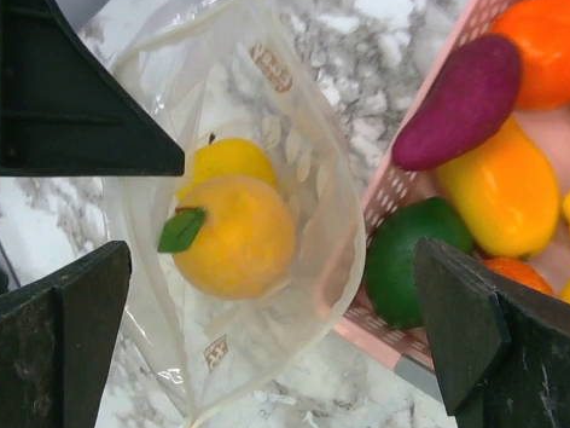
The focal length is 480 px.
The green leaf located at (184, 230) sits 10 inches from the camera.
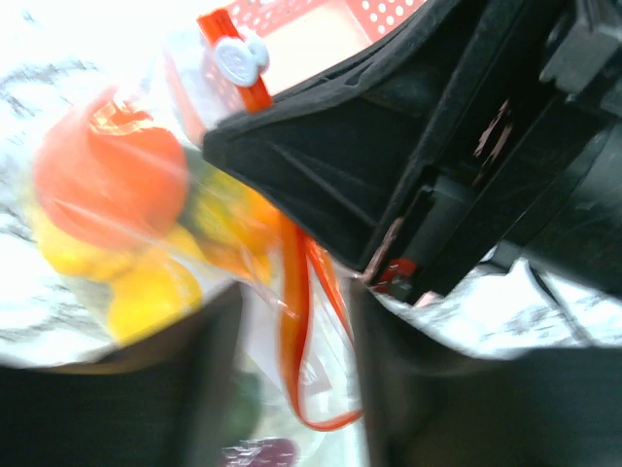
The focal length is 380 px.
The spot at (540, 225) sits 4 inches from the camera.
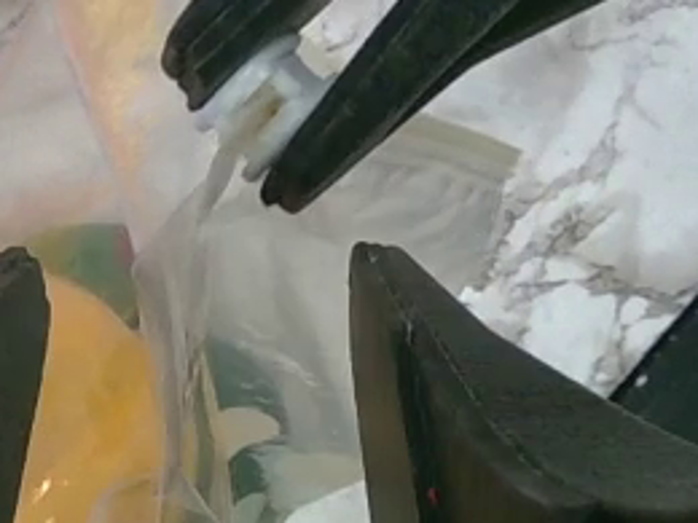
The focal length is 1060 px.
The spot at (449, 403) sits 4 inches from the camera.
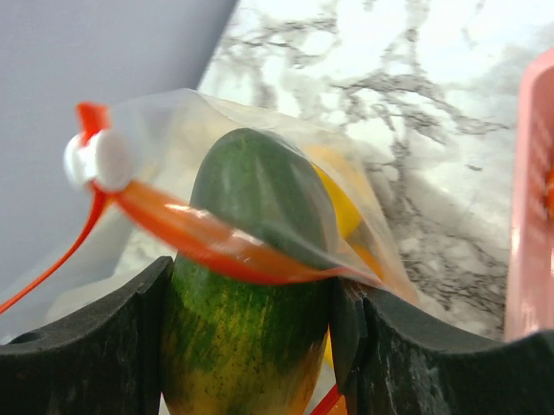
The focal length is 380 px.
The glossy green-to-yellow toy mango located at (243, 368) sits 4 inches from the camera.
